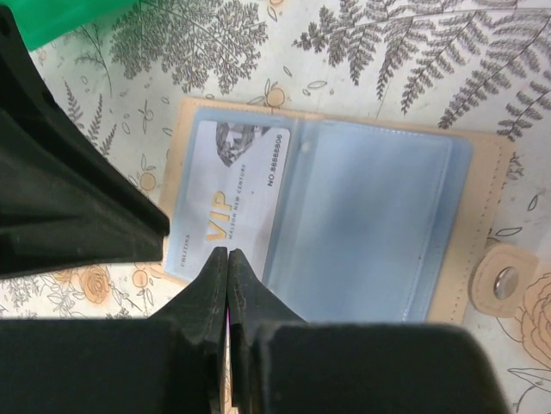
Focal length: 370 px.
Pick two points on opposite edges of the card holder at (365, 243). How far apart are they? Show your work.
Actual size: about 16.3 cm
Edge pixels: (161, 198), (484, 237)
Size in pixels = sqrt((484 - 161)^2 + (237 - 198)^2) = 325 px
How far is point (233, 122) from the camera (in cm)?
20.2
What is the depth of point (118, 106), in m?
0.249
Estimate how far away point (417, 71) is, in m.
0.157
